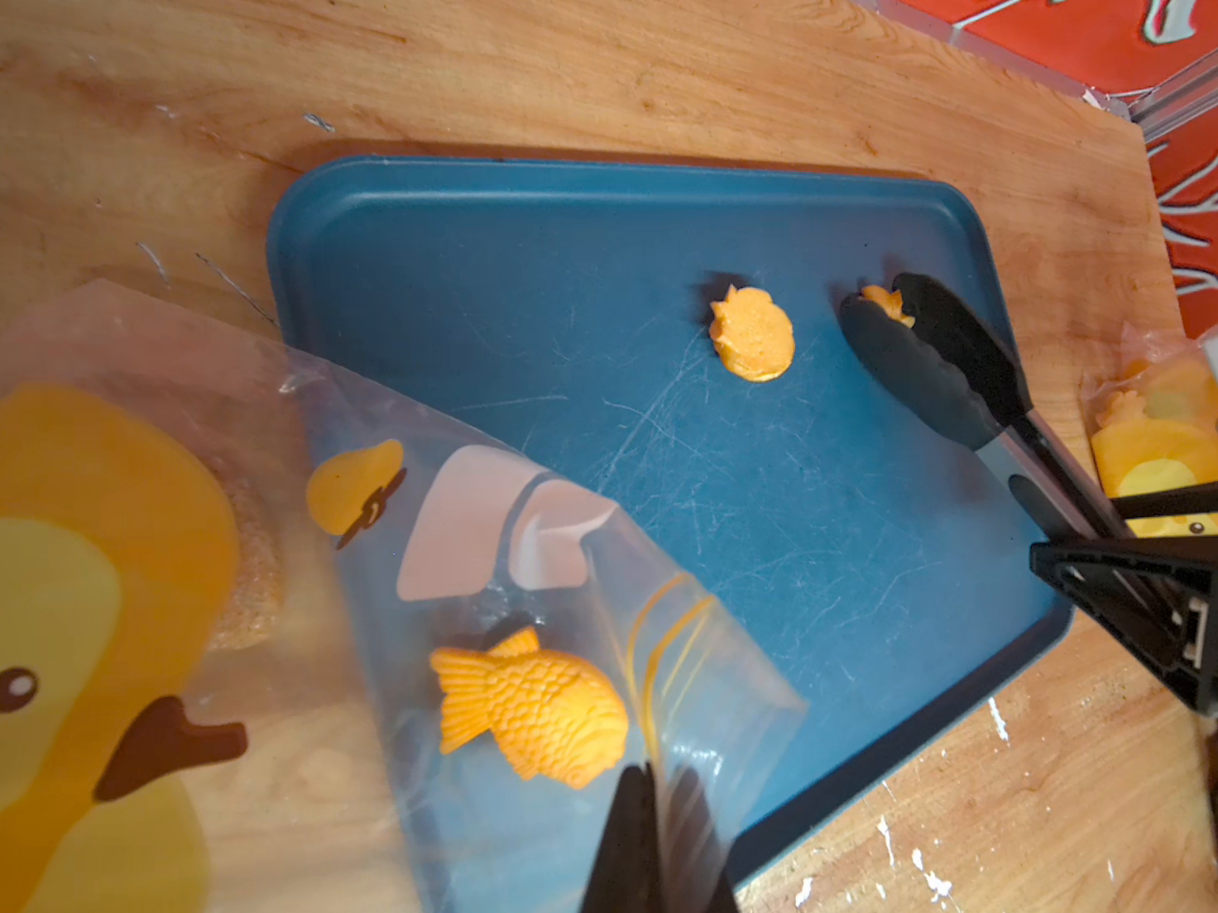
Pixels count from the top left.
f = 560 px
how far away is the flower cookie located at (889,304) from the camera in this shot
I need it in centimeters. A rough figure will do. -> ~28 cm
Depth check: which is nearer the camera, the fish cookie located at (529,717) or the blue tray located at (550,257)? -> The fish cookie
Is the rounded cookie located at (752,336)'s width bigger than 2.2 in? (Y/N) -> N
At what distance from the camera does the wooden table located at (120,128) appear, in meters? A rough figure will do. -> ~0.16 m
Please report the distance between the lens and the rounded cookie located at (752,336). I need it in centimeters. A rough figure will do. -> ~24 cm
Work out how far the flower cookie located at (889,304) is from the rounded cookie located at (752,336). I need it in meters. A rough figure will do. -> ~0.09 m
